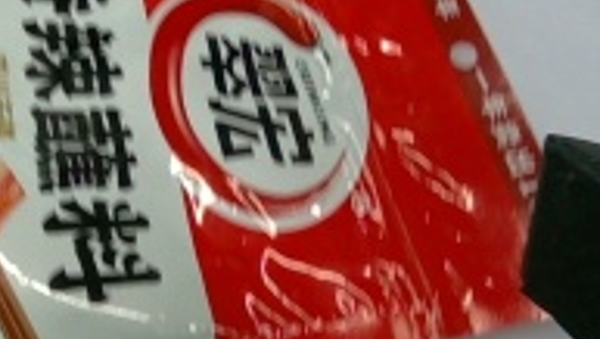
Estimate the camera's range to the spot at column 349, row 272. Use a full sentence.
From where the picture was taken, the spot at column 349, row 272 is about 0.180 m away.
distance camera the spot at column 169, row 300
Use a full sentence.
The spot at column 169, row 300 has a depth from the camera of 0.162 m.
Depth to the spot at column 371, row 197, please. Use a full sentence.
The spot at column 371, row 197 appears at a camera distance of 0.190 m.
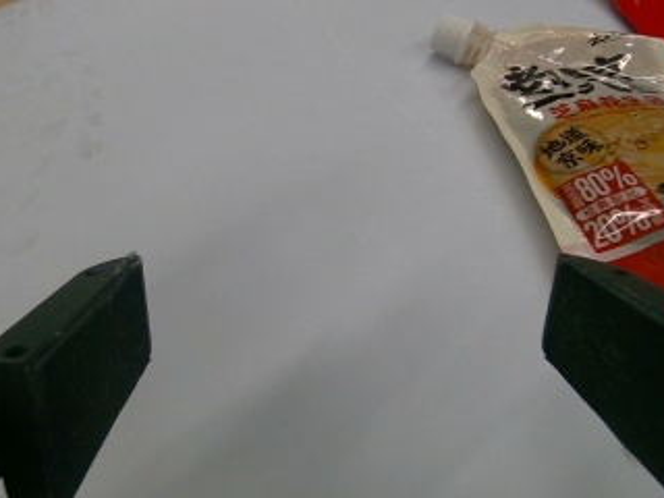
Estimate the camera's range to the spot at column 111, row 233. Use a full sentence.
From where the picture was taken, the spot at column 111, row 233 is about 0.176 m away.
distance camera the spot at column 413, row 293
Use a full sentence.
The spot at column 413, row 293 has a depth from the camera of 0.158 m.
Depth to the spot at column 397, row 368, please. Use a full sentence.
The spot at column 397, row 368 appears at a camera distance of 0.143 m.
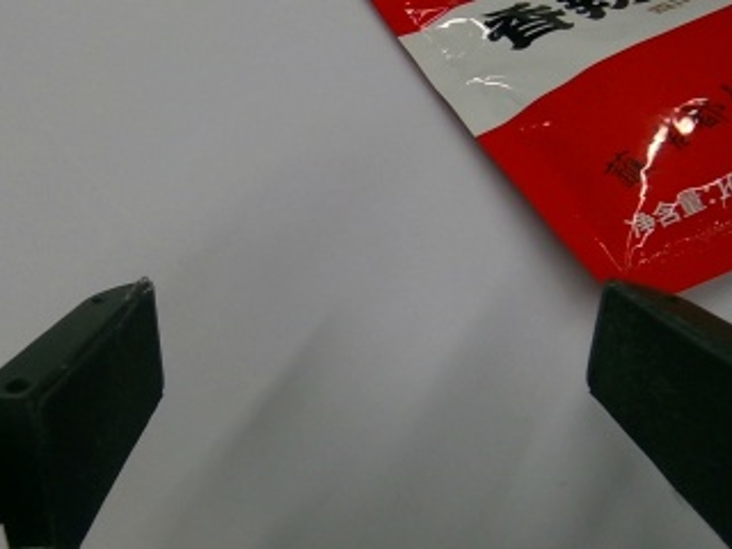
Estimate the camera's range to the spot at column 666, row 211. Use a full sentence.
From where the picture was taken, the spot at column 666, row 211 is about 0.125 m away.
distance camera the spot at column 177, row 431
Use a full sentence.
The spot at column 177, row 431 has a depth from the camera of 0.126 m.
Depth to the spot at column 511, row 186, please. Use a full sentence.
The spot at column 511, row 186 appears at a camera distance of 0.148 m.
